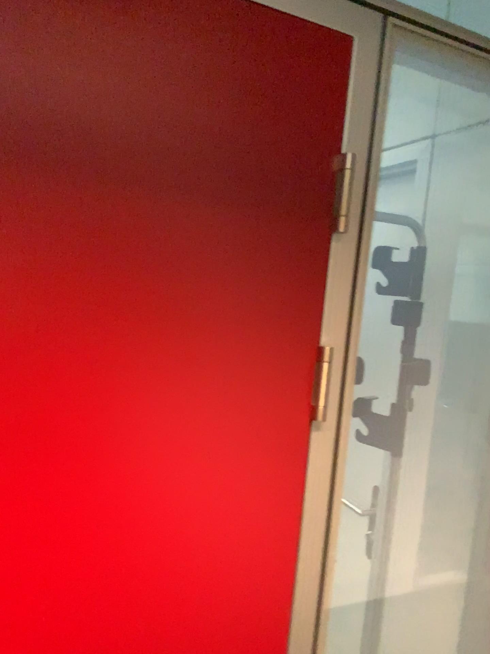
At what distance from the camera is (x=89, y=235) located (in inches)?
27.7

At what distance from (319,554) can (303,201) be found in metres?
0.59

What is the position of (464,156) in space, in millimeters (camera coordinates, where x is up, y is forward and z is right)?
(326, 1076, 438)

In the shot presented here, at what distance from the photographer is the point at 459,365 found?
1.12 metres

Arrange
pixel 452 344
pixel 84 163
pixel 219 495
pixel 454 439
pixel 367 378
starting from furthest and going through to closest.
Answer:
pixel 367 378
pixel 454 439
pixel 452 344
pixel 219 495
pixel 84 163

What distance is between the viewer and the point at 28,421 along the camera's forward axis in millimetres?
696

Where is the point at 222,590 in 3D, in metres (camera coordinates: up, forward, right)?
(-0.42, 0.84, -0.03)

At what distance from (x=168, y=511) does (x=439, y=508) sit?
845 millimetres

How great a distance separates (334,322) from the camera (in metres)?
0.88

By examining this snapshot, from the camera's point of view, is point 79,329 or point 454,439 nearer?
point 79,329

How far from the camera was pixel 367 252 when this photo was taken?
92cm

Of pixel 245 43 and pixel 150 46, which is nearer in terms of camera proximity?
pixel 150 46

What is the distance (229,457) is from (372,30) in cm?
71

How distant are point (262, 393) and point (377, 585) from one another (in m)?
0.78

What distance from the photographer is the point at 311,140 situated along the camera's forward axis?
0.83 meters

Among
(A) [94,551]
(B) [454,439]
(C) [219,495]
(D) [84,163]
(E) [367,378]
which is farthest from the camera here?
(E) [367,378]

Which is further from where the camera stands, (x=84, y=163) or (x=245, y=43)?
(x=245, y=43)

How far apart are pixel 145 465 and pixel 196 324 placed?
21 cm

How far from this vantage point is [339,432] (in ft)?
2.97

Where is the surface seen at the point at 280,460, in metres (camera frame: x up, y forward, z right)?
(-0.22, 0.87, 0.06)

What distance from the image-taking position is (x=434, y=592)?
3.74 feet

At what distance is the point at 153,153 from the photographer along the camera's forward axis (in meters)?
0.73

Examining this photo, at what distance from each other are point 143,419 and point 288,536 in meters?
0.33
